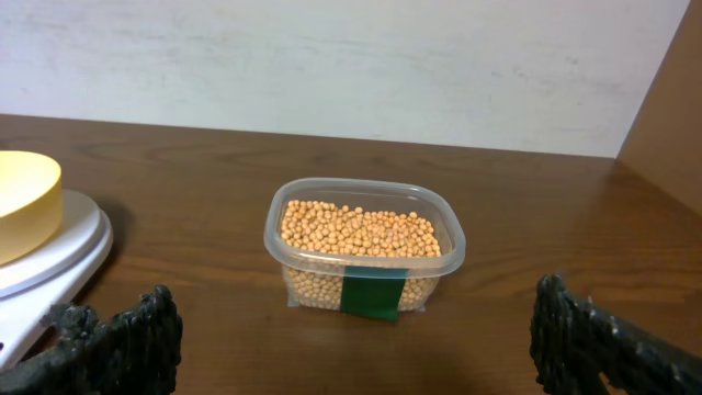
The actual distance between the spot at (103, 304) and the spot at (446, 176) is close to 44.7 centimeters.
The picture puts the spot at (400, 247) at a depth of 30.2 centimeters.
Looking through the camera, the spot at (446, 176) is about 53.9 centimeters away.
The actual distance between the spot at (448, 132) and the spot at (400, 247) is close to 38.6 centimeters.
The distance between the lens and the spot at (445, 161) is 58.1 centimeters.
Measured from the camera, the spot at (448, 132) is 62.9 centimeters away.
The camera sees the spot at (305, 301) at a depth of 29.6 centimeters.
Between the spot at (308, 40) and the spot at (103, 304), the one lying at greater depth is the spot at (308, 40).
